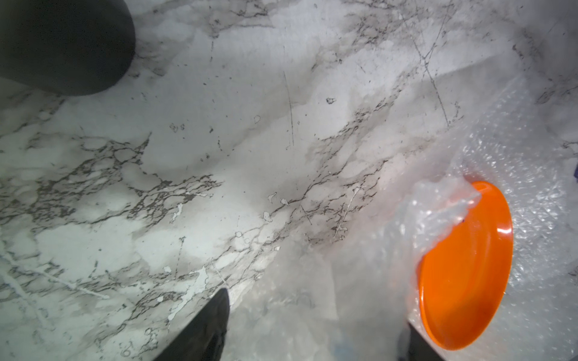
### Sideways adjustment for the orange plate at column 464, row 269?
18 centimetres right

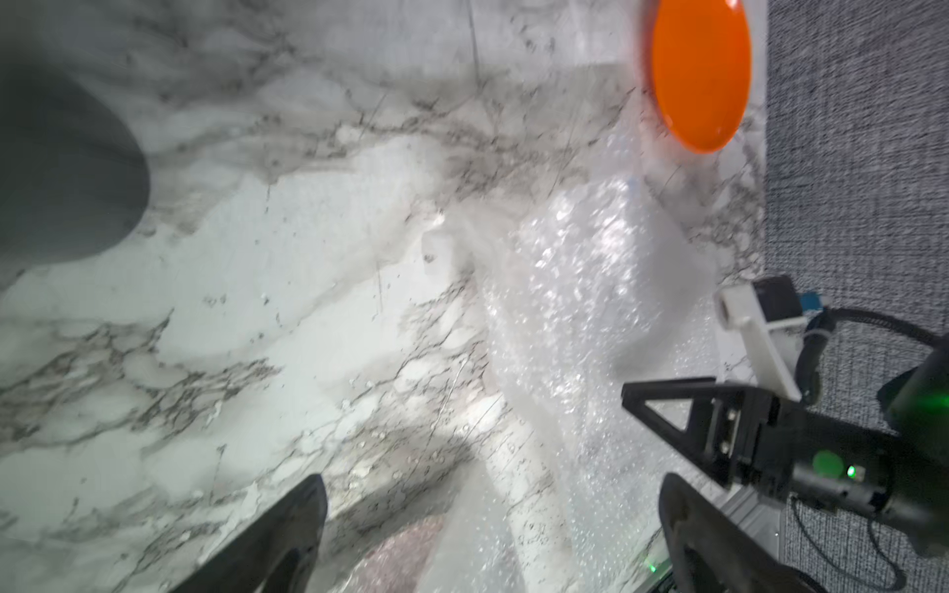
### Sideways adjustment for the orange plate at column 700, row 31?
21 centimetres right

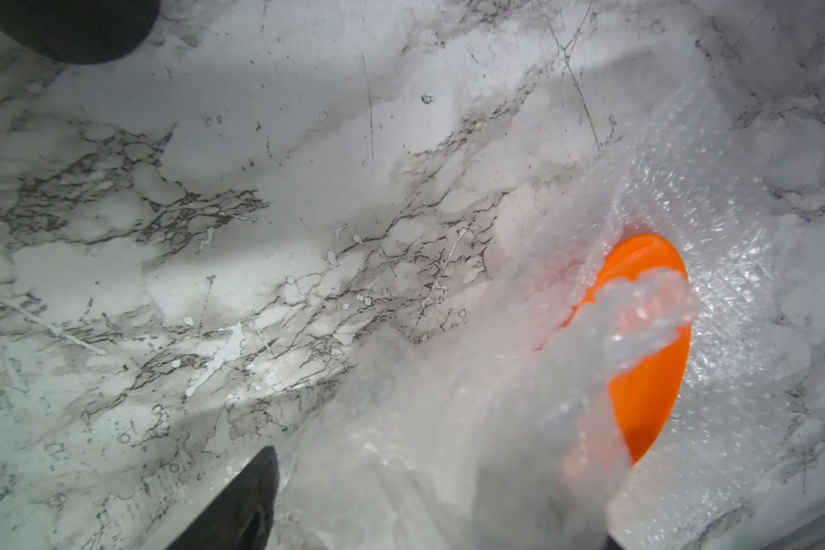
### Sideways adjustment for the orange plate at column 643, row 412?
19 centimetres right

